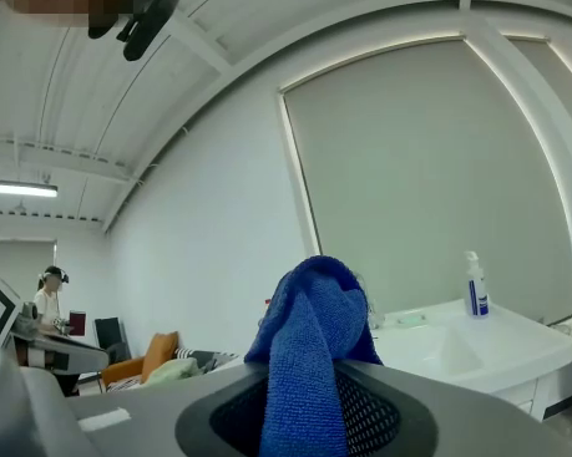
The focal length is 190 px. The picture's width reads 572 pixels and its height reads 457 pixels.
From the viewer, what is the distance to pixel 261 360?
8.1 cm

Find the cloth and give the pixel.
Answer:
(309, 376)

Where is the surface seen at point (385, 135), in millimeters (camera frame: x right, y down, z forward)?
(558, -566, 977)

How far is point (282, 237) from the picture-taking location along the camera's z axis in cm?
104.4

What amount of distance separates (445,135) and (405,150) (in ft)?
0.837

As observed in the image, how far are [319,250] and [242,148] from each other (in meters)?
0.913

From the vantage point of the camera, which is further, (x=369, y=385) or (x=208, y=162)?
(x=208, y=162)

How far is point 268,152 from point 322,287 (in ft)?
4.075

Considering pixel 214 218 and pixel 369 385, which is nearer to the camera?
pixel 369 385

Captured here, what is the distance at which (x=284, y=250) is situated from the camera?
1.020 meters

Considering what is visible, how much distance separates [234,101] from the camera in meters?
1.506

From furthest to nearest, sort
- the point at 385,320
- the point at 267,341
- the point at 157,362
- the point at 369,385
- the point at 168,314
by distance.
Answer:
the point at 168,314, the point at 157,362, the point at 385,320, the point at 267,341, the point at 369,385

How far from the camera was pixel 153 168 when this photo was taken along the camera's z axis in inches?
83.90

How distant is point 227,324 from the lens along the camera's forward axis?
1156 mm

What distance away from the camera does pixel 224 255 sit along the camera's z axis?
124.9cm

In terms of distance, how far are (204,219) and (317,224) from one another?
0.864 m

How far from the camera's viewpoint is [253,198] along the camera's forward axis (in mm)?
1202

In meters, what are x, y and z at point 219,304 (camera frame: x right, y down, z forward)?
(-0.470, 0.512, 1.213)
